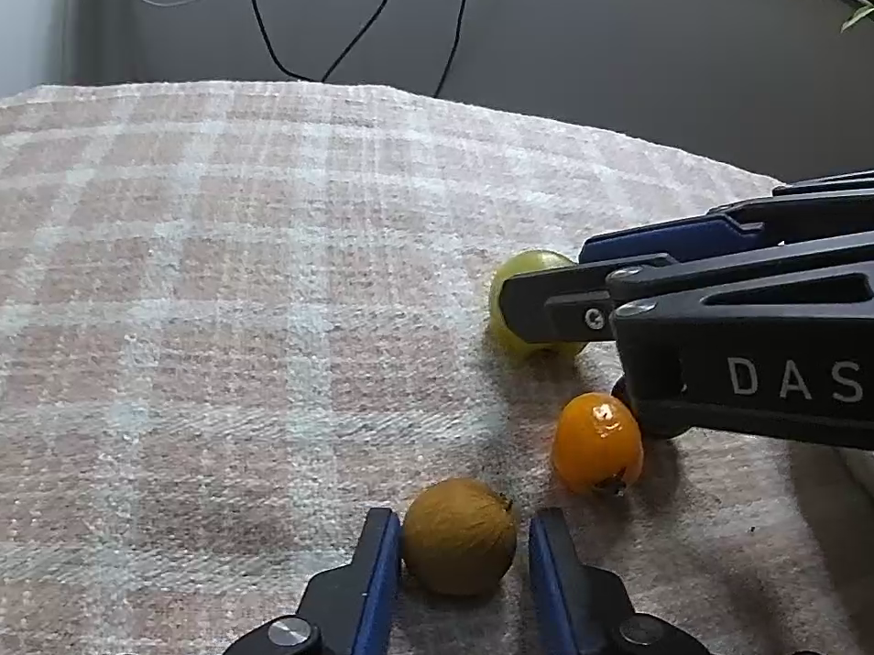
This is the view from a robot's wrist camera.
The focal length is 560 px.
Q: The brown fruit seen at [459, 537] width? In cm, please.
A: Around 2.3 centimetres.
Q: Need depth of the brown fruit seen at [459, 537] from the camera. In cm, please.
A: Around 10.9 centimetres.
